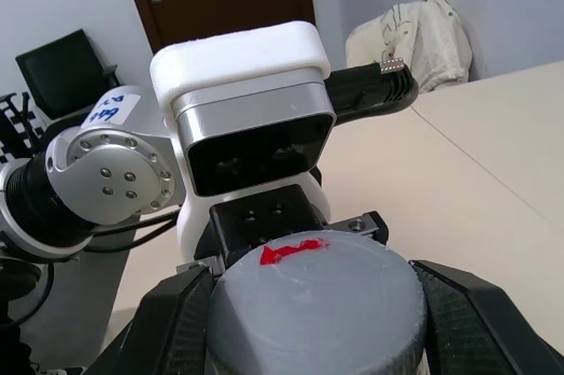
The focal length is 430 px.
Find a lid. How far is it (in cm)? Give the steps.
Position in the image: (318, 316)
Endpoints: (208, 325), (424, 325)
Size in pixels = 424 - 208 = 216 px
Physical size ≈ 4.4 cm
Distance from the camera = focal length · physical size / size in pixels = 430 · 4.4 / 216 = 8.8 cm
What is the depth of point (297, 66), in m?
0.109
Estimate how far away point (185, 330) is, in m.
0.074
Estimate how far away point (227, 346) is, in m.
0.085
